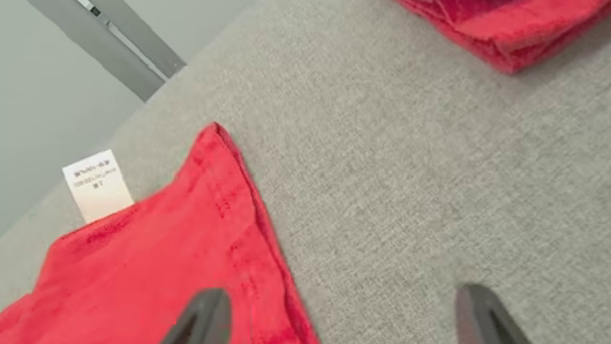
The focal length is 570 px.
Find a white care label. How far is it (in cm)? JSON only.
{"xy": [96, 180], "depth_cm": 28.5}
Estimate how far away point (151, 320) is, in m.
0.24
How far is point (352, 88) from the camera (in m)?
0.25
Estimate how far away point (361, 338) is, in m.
0.18
